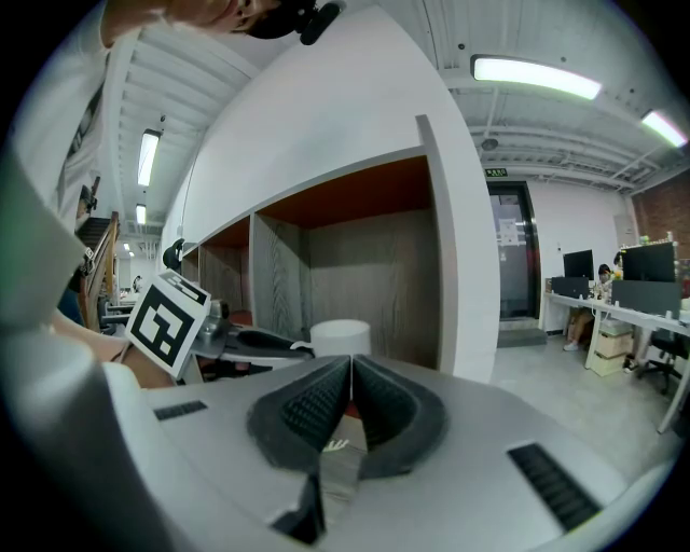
Along the camera's viewing axis, the point at <447, 308> is 10cm out.
The point at <261, 153> sits 44cm from the camera.
Measured point to point, the point at <471, 221> and the point at <383, 184> are 15cm apart.
The camera is separated from the point at <383, 184> by 17cm.
The point at <233, 230> sits 29cm from the camera.
From the look of it, the point at <271, 293> is 25cm from the camera.
The distance between the lens and the point at <471, 221> is 20cm.
